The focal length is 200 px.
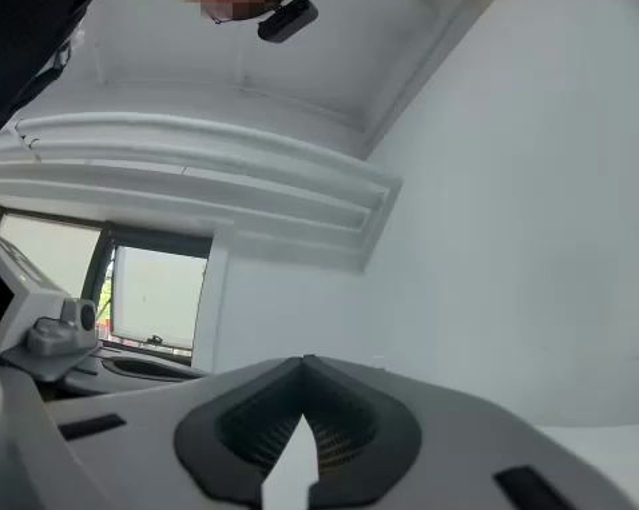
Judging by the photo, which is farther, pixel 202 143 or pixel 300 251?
pixel 300 251

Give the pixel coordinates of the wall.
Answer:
[564, 186]

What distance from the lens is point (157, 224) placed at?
1229mm

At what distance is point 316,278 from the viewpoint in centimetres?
136.5

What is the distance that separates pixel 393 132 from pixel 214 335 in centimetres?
174.8

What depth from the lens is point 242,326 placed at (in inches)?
42.53

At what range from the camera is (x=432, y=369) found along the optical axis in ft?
2.49

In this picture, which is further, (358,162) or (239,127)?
(358,162)

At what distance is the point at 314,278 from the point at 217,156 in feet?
3.19

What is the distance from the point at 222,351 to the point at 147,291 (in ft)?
2.94

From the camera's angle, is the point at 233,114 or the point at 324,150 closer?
the point at 324,150

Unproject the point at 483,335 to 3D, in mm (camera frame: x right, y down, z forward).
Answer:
(586, 280, 591)

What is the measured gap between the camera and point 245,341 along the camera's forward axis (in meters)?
1.05

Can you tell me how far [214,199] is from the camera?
4.306ft

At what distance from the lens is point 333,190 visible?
51.21 inches

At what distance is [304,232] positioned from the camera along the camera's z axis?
147.4 centimetres

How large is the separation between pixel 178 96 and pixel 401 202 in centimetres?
234.1

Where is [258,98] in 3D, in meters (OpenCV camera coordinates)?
(-0.610, -1.670, 1.775)
